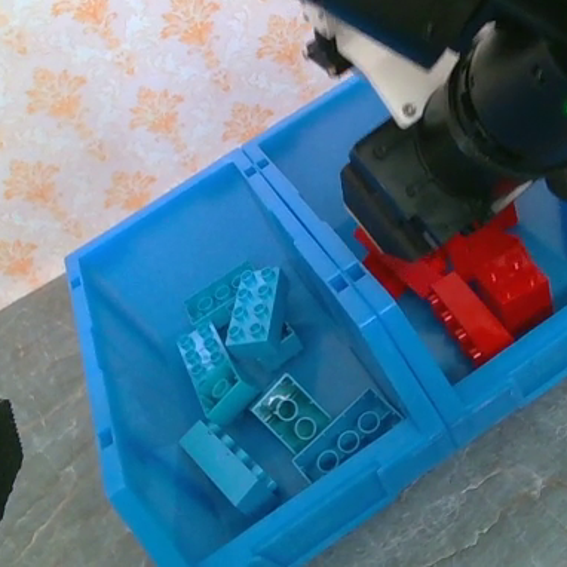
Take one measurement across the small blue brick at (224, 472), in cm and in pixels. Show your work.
Actual span ≈ 2.4 cm
Edge pixels: (214, 483), (244, 453)
Span in the image = √((244 - 214)² + (483 - 453)²) = 42 px
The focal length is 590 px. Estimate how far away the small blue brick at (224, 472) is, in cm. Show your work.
Distance from the camera = focal length × actual span / span in the image = 590 × 2.4 / 42 = 33.7 cm
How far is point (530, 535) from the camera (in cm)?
29.0
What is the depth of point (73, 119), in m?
0.56
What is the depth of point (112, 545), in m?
0.38
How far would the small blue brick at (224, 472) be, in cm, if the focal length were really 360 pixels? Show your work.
Distance from the camera = focal length × actual span / span in the image = 360 × 2.4 / 42 = 20.6 cm
